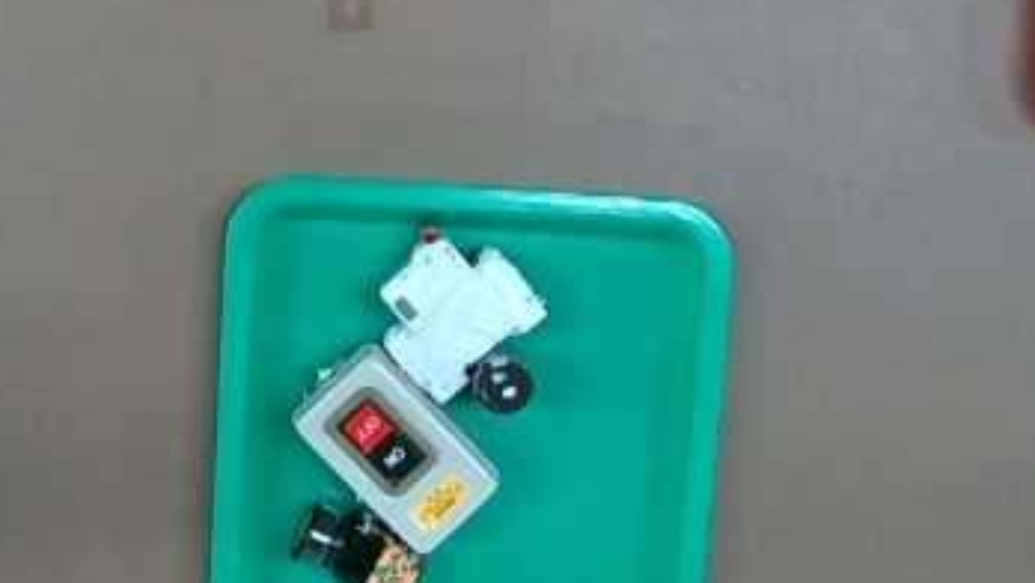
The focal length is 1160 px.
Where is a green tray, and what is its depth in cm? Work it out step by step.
Position in the image: (257, 447)
Opposite edges: (212, 475), (711, 507)
Apparent size = √((711 - 212)² + (507 - 475)²) = 500 px
Physical size ≈ 26.4 cm
Depth = focal length × physical size / apparent size = 1160 × 26.4 / 500 = 61.2 cm
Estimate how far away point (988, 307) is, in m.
0.63
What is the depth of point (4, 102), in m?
0.61
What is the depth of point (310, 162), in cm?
61.6
